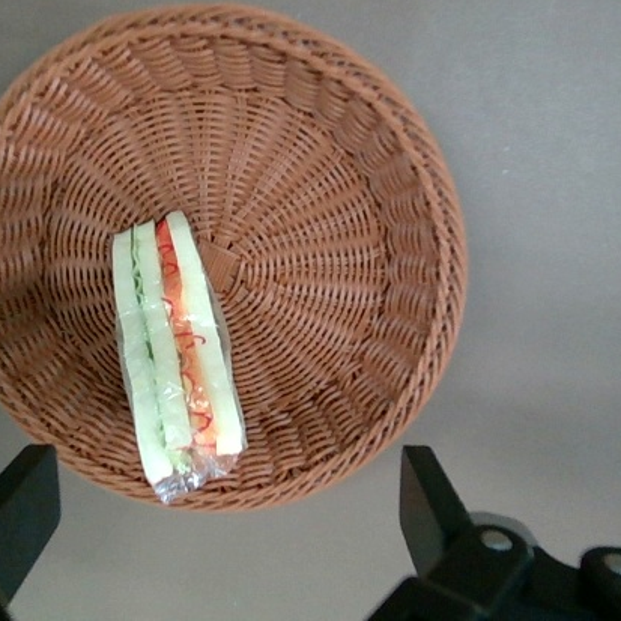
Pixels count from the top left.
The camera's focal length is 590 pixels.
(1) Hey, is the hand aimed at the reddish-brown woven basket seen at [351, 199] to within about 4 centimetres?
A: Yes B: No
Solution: B: No
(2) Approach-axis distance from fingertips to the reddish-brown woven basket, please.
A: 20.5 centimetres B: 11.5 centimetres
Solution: A: 20.5 centimetres
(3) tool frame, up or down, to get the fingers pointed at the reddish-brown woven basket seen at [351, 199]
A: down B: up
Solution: B: up
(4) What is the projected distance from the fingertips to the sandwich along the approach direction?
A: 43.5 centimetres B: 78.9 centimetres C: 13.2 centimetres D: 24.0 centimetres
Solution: C: 13.2 centimetres
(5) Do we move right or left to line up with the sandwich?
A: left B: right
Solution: A: left
